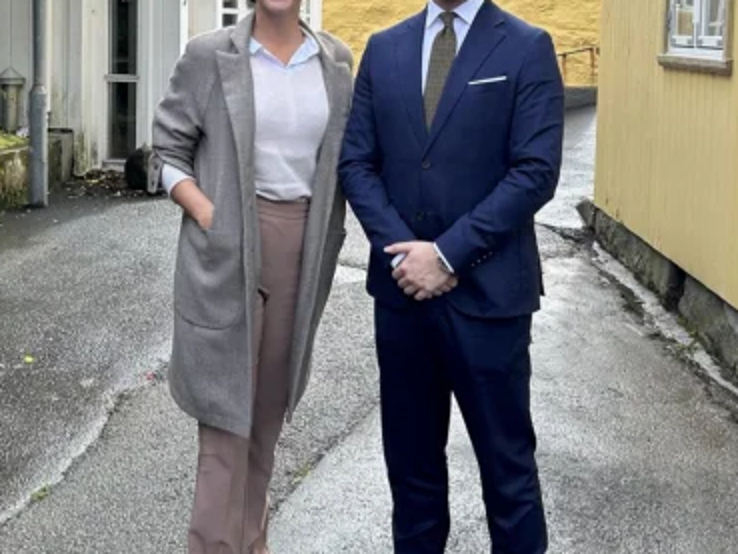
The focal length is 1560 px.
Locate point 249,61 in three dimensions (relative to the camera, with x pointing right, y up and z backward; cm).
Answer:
(-31, 56, -401)

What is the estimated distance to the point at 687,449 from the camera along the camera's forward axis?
20.0ft

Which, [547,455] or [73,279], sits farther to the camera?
[73,279]

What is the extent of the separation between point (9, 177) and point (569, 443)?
646 cm

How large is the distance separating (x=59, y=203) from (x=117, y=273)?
2.97 meters

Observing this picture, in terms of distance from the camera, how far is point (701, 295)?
26.3 feet

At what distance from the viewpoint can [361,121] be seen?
399 cm

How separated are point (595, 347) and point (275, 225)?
4.13 meters

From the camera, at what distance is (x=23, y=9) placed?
1270 cm

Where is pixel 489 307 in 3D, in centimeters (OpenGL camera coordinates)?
(30, -7, -385)

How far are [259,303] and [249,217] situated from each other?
24 cm

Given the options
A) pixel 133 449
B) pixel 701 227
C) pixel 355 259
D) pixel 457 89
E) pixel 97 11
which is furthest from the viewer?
pixel 97 11

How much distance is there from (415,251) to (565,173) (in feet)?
37.6

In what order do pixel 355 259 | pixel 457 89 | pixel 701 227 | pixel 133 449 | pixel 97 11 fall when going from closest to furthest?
1. pixel 457 89
2. pixel 133 449
3. pixel 701 227
4. pixel 355 259
5. pixel 97 11

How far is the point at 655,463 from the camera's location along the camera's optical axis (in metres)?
5.90

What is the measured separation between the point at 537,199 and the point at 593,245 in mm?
7455

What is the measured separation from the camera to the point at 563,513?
5.28 m

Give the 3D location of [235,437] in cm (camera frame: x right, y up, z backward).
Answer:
(-35, -42, -409)

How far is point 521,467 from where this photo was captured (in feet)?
13.0

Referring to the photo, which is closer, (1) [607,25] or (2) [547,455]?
(2) [547,455]

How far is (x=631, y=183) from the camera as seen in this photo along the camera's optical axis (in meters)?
9.82

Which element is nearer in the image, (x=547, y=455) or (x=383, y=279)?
(x=383, y=279)

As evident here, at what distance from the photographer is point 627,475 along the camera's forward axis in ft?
18.8
